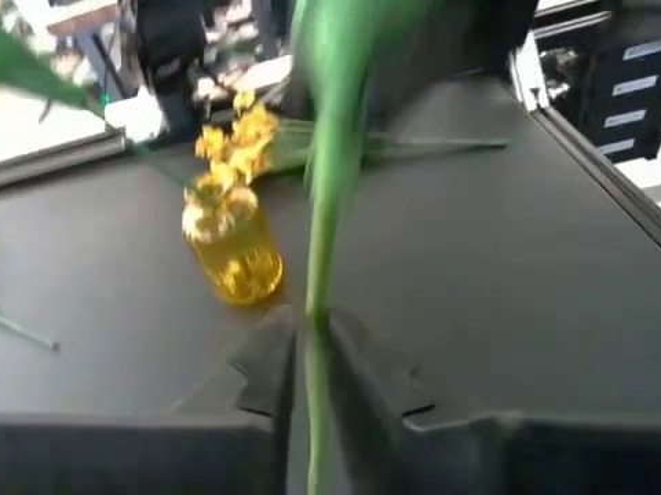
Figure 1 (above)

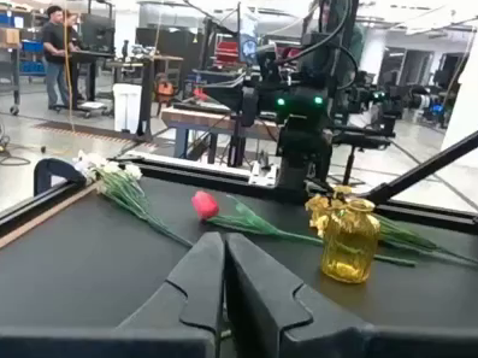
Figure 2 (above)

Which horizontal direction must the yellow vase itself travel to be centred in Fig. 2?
Left
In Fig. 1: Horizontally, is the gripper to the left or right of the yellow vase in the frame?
Right
